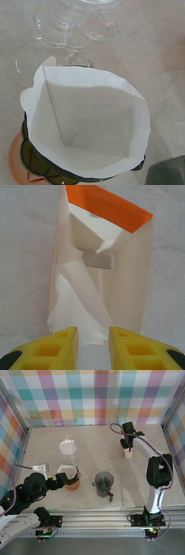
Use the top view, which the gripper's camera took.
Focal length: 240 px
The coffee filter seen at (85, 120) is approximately 106mm in width.
